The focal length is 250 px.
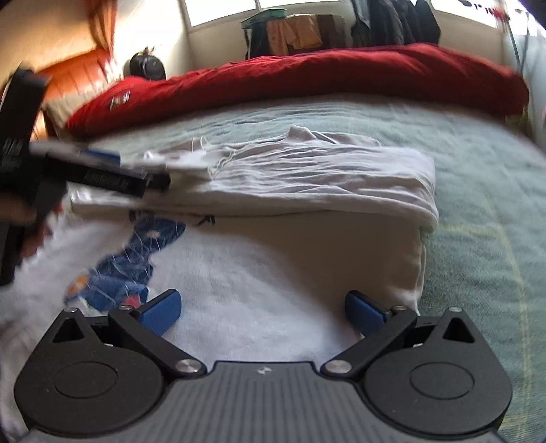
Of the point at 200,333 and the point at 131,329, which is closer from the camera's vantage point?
the point at 131,329

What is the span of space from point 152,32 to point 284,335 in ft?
8.988

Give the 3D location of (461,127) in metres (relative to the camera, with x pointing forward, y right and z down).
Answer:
(0.341, 0.373, -0.202)

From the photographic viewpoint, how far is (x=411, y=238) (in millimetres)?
150

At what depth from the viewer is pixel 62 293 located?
0.181 m

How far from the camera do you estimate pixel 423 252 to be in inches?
5.76

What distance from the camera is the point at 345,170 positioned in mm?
213

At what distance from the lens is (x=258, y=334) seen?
131 millimetres

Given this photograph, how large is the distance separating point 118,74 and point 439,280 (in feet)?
7.016

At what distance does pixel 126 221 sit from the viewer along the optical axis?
0.249m

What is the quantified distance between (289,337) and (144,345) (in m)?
0.082

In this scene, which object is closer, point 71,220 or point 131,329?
point 131,329

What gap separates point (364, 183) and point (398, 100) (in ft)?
1.529

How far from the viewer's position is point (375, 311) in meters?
0.096

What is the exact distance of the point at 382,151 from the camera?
0.788 ft

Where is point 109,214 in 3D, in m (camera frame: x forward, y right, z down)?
(0.273, -0.191, -0.024)
